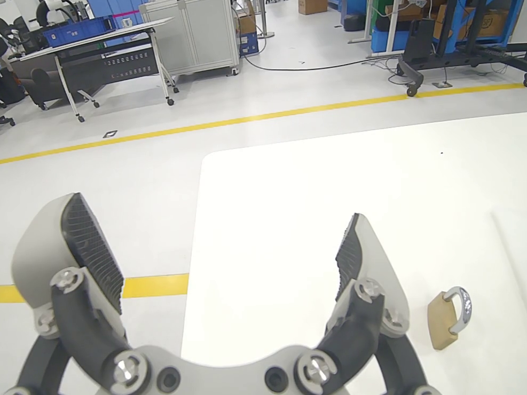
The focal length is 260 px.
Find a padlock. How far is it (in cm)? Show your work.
Position in the image: (446, 327)
Endpoints: (449, 289), (449, 344)
Size in pixels = 344 - 289 = 55 px
Physical size ≈ 4.7 cm
Depth = focal length · physical size / size in pixels = 260 · 4.7 / 55 = 22.2 cm
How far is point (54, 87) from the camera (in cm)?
301.7
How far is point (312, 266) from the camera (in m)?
0.308
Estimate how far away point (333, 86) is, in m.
2.323
